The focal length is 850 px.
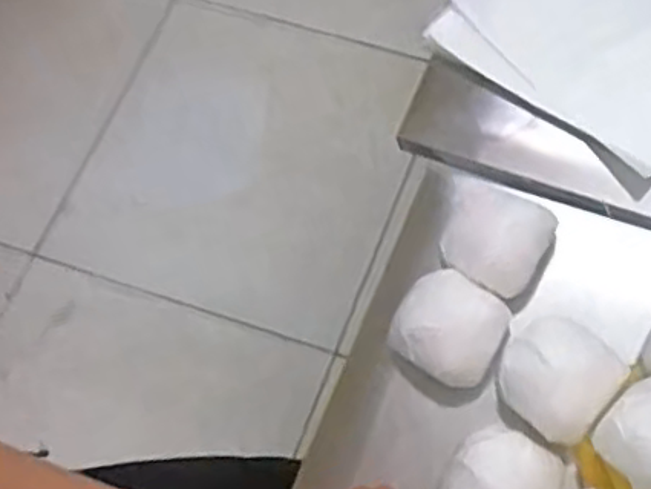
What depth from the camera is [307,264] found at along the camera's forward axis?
172.4 cm

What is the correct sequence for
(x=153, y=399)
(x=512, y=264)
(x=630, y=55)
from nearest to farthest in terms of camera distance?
(x=512, y=264), (x=630, y=55), (x=153, y=399)

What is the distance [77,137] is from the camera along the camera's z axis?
6.489 feet

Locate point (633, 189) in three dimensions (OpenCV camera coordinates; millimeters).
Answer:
(267, -48, 710)

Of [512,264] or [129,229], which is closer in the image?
[512,264]

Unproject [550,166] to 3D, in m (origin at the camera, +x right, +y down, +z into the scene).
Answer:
(0.202, -0.071, 0.746)

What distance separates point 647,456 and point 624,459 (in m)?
0.017

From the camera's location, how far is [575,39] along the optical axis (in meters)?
0.772

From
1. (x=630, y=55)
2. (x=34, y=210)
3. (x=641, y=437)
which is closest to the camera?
(x=641, y=437)

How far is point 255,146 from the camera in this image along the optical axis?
1.824 metres

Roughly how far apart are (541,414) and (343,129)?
1249mm

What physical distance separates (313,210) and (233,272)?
0.643ft

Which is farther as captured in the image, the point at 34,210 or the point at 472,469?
the point at 34,210

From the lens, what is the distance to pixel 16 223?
191.8 cm

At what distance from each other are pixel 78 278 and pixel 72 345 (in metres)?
0.157

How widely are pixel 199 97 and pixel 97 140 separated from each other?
0.822 feet

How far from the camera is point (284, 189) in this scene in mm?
1788

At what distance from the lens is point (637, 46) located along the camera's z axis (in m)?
0.754

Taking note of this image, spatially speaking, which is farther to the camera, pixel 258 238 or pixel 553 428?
pixel 258 238

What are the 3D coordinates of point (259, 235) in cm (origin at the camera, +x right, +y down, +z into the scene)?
(-12.3, -1.9, 176.8)

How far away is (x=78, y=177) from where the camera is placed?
6.312ft

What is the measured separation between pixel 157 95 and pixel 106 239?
324mm

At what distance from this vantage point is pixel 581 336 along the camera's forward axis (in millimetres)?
636
